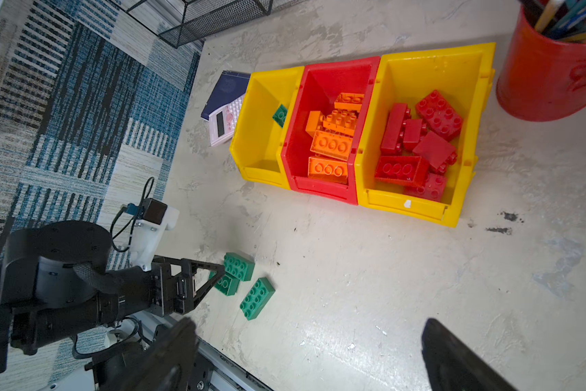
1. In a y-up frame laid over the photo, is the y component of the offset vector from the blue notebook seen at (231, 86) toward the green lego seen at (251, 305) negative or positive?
negative
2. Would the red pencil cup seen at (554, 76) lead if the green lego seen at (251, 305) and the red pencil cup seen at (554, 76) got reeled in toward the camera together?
yes
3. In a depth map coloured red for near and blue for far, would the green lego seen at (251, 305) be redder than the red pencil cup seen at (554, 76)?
no
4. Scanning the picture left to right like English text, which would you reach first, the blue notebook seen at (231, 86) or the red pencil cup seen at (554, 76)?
the blue notebook
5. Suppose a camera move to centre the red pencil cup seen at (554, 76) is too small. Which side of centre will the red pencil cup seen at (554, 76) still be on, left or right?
right
